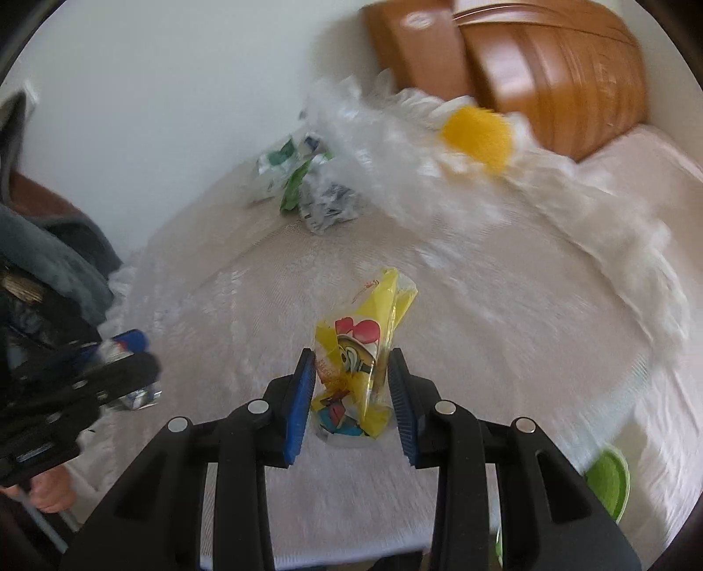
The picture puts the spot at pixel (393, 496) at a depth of 12.6 centimeters.
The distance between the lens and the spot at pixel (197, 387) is 21.8 centimeters.
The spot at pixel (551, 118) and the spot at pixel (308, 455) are 74.9 centimeters apart.
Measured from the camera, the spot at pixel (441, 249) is 20.3 centimeters away.
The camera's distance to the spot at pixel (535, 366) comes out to 13.5 centimeters.
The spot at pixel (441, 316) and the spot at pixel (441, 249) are 5.7 centimeters apart.
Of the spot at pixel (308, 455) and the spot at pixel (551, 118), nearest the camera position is the spot at pixel (308, 455).
